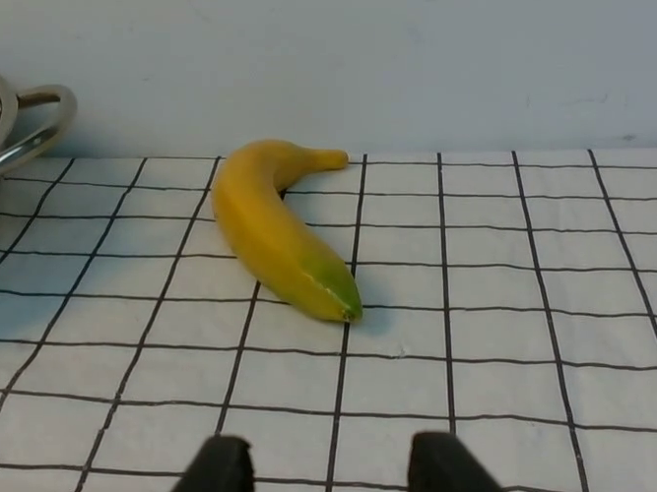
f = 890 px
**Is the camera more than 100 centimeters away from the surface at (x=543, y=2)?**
No.

